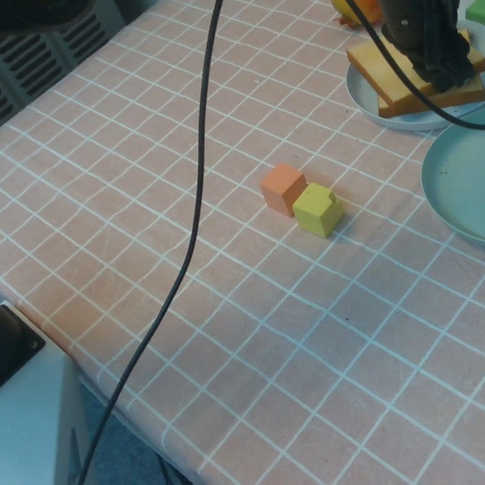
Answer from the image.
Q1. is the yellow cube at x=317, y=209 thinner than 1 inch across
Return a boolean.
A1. false

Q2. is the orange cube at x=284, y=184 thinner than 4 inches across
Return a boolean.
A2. true

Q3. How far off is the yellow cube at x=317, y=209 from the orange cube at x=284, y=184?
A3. 0.053 meters

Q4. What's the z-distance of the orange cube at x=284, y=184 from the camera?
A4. 0.626 meters

